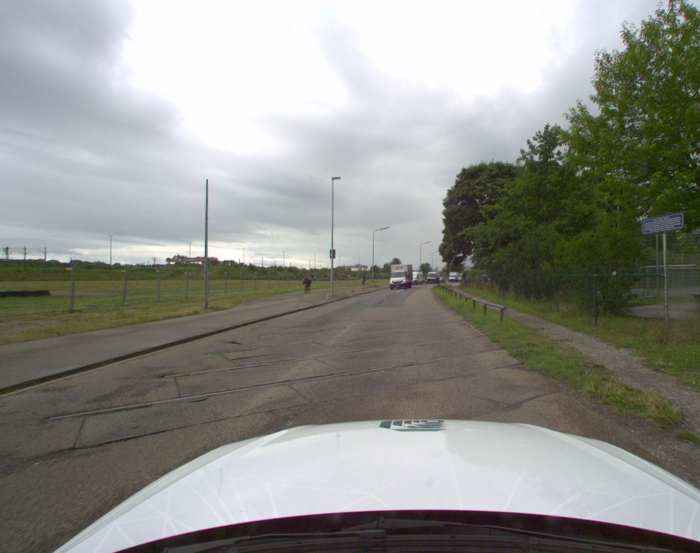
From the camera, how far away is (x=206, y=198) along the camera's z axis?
685 inches

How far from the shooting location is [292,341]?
972 centimetres

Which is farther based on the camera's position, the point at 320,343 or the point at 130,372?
the point at 320,343

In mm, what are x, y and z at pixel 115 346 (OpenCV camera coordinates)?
(-4949, 1475, 9406)

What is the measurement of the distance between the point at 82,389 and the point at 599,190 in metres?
15.4

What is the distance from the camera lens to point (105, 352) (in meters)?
8.59

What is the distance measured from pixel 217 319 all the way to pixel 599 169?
43.5 ft

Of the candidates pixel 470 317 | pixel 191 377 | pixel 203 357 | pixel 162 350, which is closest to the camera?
pixel 191 377

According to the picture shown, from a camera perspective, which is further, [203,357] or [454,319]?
[454,319]

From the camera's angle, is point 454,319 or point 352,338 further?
point 454,319

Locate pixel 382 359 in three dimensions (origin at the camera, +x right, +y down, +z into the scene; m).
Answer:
(0.64, 1.48, 7.21)

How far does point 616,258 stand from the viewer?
13154 millimetres

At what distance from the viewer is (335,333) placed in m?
10.9

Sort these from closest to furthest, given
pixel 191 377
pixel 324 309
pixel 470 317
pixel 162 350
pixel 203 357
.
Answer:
pixel 191 377 → pixel 203 357 → pixel 162 350 → pixel 470 317 → pixel 324 309

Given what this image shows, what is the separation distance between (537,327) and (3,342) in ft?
41.8

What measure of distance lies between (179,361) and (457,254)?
140 ft

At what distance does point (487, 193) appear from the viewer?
3914 cm

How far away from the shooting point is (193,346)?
9346 millimetres

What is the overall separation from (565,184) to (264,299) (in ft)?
69.3

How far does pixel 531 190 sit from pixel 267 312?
18.8 metres

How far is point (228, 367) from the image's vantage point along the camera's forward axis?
23.6 ft

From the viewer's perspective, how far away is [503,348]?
24.9ft

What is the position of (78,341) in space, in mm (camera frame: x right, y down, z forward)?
(-6061, 1466, 10061)
